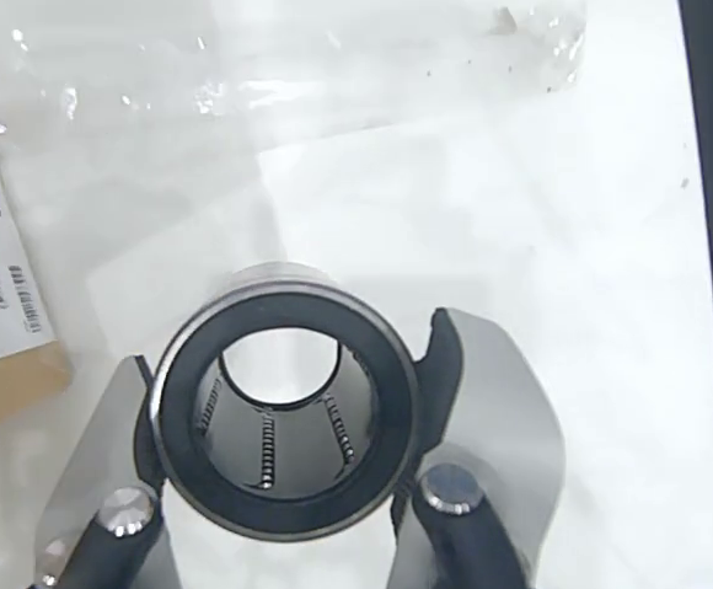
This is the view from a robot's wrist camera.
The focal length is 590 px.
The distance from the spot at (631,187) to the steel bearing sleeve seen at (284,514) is 23 centimetres.
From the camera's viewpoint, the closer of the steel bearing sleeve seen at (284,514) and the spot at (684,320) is the steel bearing sleeve seen at (284,514).
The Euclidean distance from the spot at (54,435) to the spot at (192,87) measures 19 centimetres.
